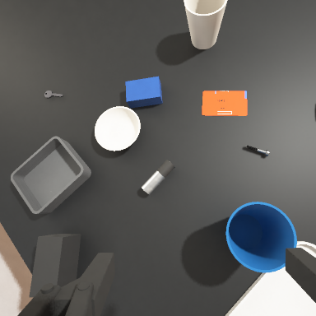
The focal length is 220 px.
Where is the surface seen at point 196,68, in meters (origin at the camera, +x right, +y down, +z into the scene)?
(0.083, -0.190, 0.455)

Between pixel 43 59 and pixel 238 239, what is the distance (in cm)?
58.4

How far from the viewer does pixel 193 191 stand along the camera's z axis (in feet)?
1.291

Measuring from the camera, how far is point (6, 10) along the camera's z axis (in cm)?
60.0

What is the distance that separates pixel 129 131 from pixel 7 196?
289 millimetres

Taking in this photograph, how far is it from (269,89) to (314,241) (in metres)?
0.281

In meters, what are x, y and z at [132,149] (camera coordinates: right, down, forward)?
(-0.050, -0.018, 0.434)

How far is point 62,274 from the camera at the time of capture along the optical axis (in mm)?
350

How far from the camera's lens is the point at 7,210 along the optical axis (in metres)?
0.448

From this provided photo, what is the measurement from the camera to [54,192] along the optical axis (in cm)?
43.7

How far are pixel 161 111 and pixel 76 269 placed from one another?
337mm

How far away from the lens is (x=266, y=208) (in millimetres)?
292

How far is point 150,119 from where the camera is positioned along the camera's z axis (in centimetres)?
44.4

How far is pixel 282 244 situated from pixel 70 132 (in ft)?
1.425

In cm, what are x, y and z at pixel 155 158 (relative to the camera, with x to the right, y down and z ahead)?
(-0.4, 0.0, 42.1)

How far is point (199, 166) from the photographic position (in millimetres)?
403

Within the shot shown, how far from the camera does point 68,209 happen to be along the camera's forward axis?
0.426m
